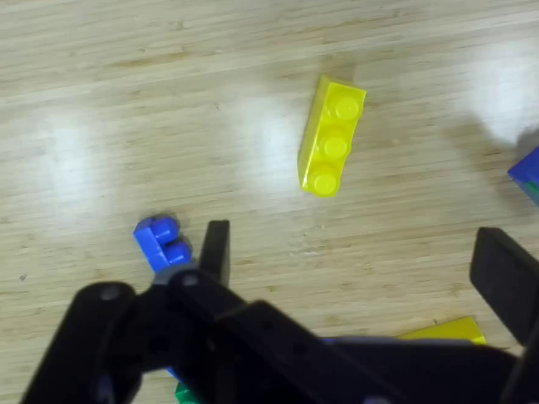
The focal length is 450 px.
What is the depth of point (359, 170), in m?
0.46
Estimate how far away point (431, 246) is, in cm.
49.2
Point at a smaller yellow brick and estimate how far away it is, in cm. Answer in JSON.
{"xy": [337, 107], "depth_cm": 35.2}
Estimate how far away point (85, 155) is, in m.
0.47
